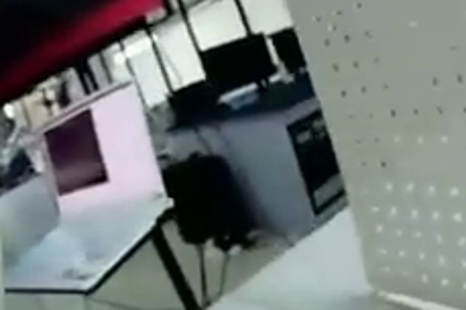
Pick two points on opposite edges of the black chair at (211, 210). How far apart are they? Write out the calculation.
Physical size: about 68.6 cm
Edges: (192, 153), (225, 252)
Size in pixels = sqrt((225 - 192)^2 + (252 - 153)^2) = 104 px
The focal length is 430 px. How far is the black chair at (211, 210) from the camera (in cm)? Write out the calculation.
Depth = focal length * physical size / size in pixels = 430 * 68.6 / 104 = 283.6 cm
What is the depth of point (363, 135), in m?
0.414
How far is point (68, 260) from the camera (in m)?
0.737
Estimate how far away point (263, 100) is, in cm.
280.0
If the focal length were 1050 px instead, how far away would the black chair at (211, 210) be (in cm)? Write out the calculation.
Depth = focal length * physical size / size in pixels = 1050 * 68.6 / 104 = 692.6 cm
